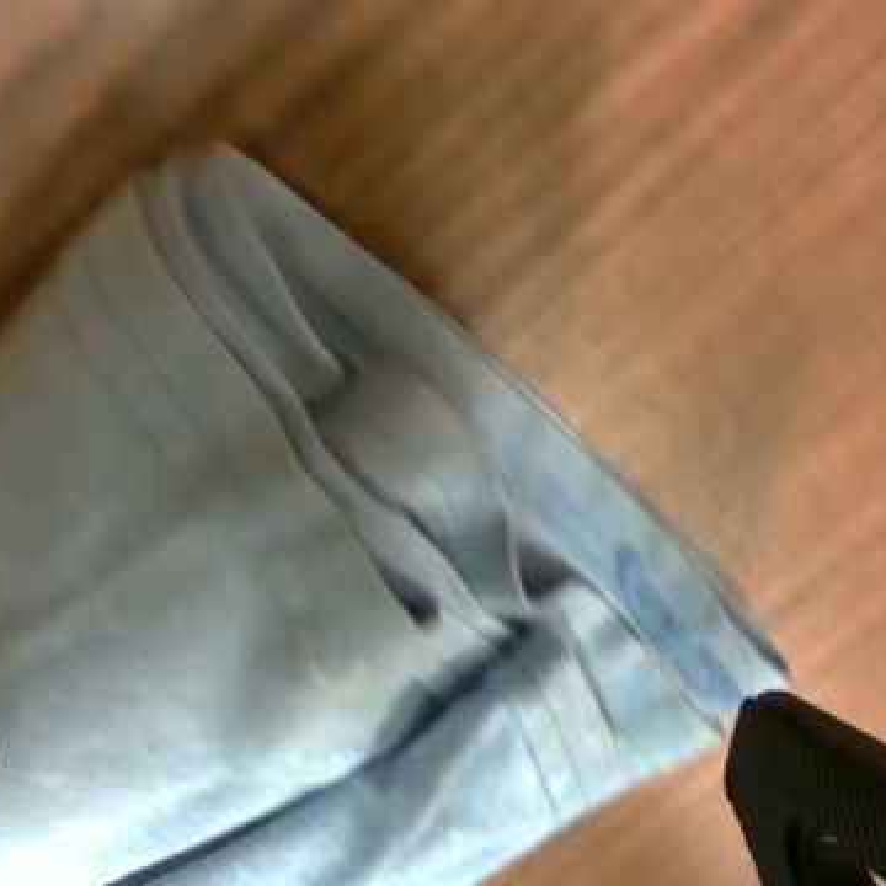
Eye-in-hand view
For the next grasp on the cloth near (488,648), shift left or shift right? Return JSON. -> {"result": "right"}
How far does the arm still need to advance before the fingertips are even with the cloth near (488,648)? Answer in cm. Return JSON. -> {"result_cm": 4.3}
